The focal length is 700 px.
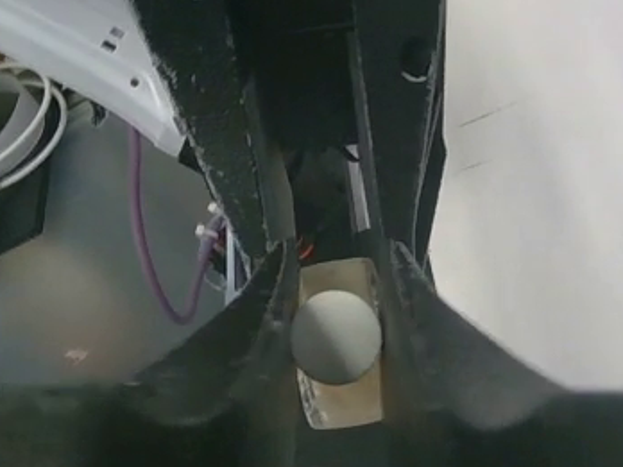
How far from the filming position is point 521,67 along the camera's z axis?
0.520m

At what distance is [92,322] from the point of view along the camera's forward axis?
0.619 metres

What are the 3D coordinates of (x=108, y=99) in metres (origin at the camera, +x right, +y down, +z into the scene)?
(-0.125, -0.083, 0.431)

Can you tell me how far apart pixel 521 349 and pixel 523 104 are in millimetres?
188

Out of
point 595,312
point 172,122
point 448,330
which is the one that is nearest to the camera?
point 448,330

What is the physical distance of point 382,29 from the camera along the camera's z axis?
14.0cm

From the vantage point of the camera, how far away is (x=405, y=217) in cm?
15.4

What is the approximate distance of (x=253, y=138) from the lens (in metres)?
0.152

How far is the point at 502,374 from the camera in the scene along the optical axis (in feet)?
0.265

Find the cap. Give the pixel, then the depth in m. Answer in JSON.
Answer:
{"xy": [335, 333], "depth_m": 0.115}

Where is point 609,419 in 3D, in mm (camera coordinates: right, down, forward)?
(14, 9, 34)

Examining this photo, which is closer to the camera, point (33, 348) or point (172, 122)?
point (172, 122)

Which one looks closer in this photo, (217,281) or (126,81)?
(126,81)

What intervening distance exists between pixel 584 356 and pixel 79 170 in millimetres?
556

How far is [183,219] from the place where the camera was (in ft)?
2.069

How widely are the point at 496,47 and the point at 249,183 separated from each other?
0.444 m

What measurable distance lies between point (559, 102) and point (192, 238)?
1.055ft

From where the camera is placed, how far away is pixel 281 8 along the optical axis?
160 millimetres
